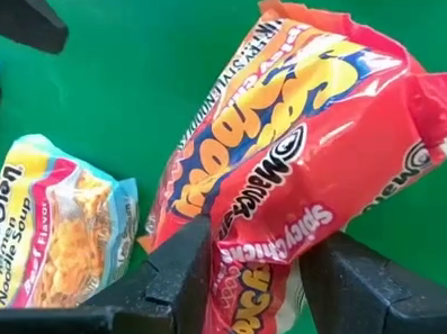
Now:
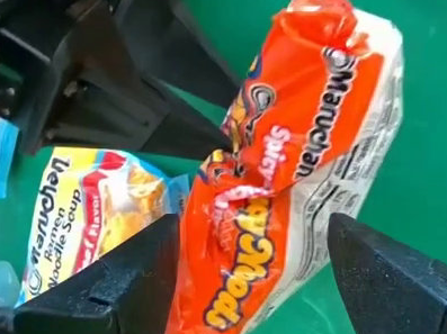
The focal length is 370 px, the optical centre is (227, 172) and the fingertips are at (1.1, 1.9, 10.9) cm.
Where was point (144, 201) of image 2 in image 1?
[88, 206]
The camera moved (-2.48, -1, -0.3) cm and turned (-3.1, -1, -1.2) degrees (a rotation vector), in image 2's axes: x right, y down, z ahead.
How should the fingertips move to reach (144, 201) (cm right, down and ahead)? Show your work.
Same point in image 1: (88, 206)
Lens distortion: small
Without the rotation = (88, 206) rotated by (3.1, 1, 1.2) degrees = (95, 183)
Disparity in x = 95 - 144 = -49 px
Pixels from centre = 95 - 227 = -132 px
Depth = (focal length * move right - pixels from centre * move ahead) / disparity = (370 * (-2.48) - (-132) * (-0.3)) / (-49) = (-917.6 - 39.6) / (-49) = -957.2 / (-49) = 19.5 cm
Right of the camera = (x - centre x) * depth / focal length = (144 - 227) * 19.5 / 370 = -4.4 cm
Down from the camera = (y - centre y) * depth / focal length = (201 - 172) * 19.5 / 370 = 1.5 cm
Offset = (right, down, depth) - fingertips = (-4.4, 1.5, 19.5) - (1.1, 1.9, 10.9) = (-5.5, -0.4, 8.6) cm
Would closing now pinch that exact spot? no
